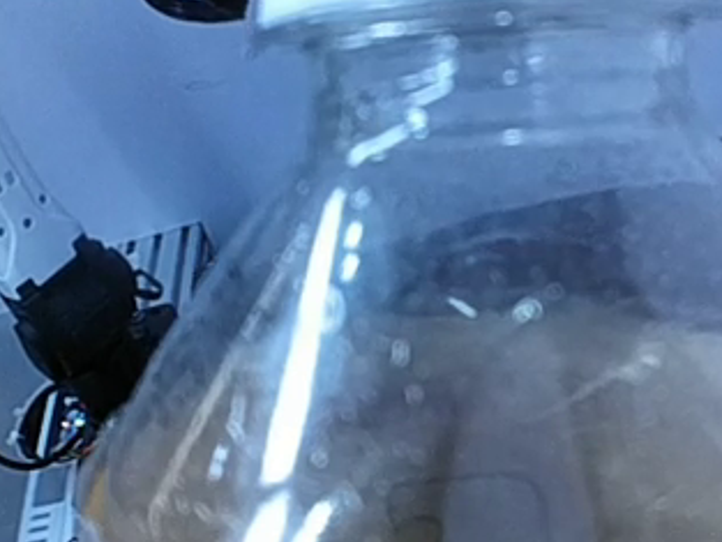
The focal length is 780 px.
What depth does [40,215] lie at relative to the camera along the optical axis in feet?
1.536

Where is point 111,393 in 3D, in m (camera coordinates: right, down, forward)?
(-0.182, 0.087, 0.546)

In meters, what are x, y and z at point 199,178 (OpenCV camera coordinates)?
(-0.156, -0.086, 0.738)

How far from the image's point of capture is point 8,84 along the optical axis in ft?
2.161

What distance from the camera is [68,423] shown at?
0.596m

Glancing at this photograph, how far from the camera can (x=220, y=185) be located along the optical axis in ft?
2.448

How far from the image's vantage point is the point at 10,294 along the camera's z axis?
0.469m

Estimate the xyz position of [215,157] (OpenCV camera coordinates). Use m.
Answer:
(-0.138, -0.104, 0.727)

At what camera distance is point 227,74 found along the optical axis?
2.222ft

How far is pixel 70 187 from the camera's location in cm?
73.0

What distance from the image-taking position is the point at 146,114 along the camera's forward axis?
0.694m

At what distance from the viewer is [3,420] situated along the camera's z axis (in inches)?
24.19
